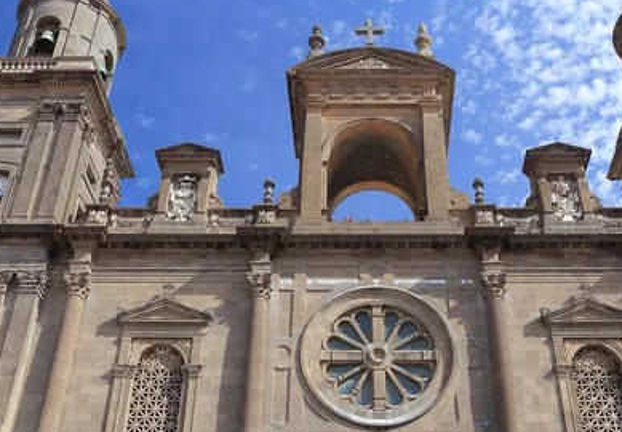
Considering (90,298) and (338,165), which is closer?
(90,298)

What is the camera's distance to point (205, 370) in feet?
69.8

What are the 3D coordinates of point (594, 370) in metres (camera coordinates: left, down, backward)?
(-7.09, 3.87, -20.99)

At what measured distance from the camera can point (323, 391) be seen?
68.7 feet

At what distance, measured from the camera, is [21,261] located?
2285cm

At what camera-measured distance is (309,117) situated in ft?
85.1

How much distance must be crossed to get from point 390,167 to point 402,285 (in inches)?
270

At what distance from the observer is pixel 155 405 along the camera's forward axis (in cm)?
2099

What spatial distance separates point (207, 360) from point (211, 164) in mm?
6329

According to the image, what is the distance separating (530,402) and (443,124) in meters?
9.82

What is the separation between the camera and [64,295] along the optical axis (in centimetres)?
2244

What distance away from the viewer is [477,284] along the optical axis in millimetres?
22357

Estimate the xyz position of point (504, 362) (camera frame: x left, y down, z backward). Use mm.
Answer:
(-4716, 3566, -20553)

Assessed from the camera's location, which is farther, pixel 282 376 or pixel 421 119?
pixel 421 119

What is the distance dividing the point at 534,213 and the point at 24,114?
15575mm

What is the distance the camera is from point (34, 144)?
25.4 m

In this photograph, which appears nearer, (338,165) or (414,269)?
(414,269)

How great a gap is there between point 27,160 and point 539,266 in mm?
14860

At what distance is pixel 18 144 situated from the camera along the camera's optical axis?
25.7 metres

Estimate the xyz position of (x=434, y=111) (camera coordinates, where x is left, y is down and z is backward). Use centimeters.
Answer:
(-382, -325, -2605)

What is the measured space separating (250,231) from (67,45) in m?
10.7
